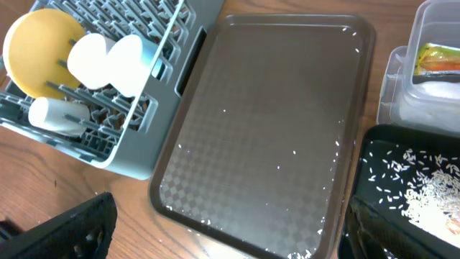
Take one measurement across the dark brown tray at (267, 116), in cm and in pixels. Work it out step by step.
Actual size: about 29.9 cm
Opposite edges: (178, 110), (353, 146)
Apparent size = sqrt((353 - 178)^2 + (146 - 110)^2) = 179 px
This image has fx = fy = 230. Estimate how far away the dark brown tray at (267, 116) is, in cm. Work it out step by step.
Depth = focal length * actual size / apparent size = 230 * 29.9 / 179 = 38.4 cm
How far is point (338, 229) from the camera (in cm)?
29.8
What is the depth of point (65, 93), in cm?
46.8
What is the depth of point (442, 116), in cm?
27.4
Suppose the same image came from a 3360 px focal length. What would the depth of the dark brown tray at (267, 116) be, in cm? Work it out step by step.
Depth = focal length * actual size / apparent size = 3360 * 29.9 / 179 = 561.3 cm
